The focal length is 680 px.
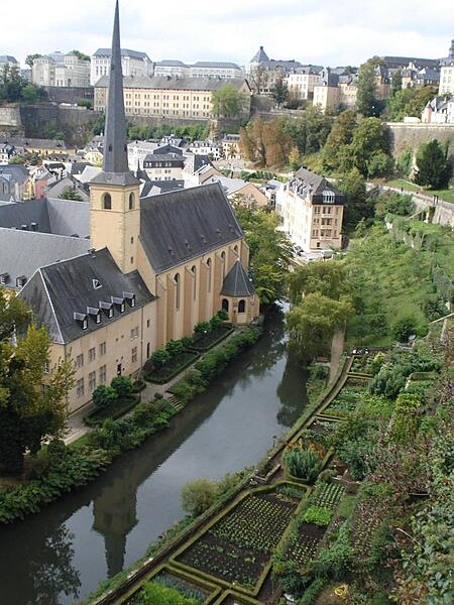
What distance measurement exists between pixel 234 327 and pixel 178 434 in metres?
18.6

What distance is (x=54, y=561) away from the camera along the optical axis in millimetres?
28141

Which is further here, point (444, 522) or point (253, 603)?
point (253, 603)

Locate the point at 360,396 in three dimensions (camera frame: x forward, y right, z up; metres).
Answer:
(39.44, 7.74, -5.46)

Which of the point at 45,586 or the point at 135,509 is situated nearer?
the point at 45,586

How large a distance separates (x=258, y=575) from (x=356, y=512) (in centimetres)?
437

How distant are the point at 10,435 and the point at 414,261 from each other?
135 ft

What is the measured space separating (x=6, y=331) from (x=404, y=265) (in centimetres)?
3971

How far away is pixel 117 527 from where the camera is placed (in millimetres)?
30812

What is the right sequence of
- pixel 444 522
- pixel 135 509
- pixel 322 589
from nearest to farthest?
pixel 444 522, pixel 322 589, pixel 135 509

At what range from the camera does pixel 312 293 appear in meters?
49.1

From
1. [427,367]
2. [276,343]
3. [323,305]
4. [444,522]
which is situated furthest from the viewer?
[276,343]

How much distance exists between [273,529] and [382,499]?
23.4 ft

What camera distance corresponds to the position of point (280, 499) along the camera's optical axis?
30.0 metres

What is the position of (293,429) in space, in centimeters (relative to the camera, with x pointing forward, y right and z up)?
(3684, 358, -685)

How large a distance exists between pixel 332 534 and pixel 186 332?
28.1 meters

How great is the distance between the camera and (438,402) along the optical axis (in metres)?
31.2

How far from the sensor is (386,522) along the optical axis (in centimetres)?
2198

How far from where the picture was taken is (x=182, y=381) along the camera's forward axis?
145 feet

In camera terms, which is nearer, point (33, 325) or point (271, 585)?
point (271, 585)

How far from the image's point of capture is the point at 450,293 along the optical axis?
48688 millimetres

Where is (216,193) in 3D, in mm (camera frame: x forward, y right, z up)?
(62031, -965, 9973)

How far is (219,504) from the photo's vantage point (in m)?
29.1
